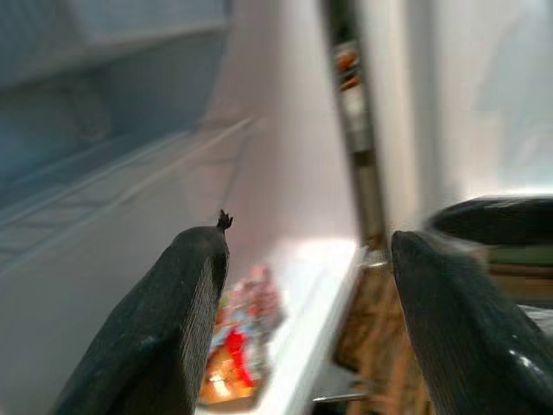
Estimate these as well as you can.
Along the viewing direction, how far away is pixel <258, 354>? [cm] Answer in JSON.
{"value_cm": 31.2}
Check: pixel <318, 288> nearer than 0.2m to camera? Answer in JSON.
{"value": false}
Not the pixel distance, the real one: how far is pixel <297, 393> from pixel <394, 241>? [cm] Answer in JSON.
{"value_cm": 22.4}
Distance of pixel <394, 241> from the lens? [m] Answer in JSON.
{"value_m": 0.102}
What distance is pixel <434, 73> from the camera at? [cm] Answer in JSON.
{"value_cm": 32.2}
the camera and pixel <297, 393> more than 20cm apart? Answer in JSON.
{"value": true}
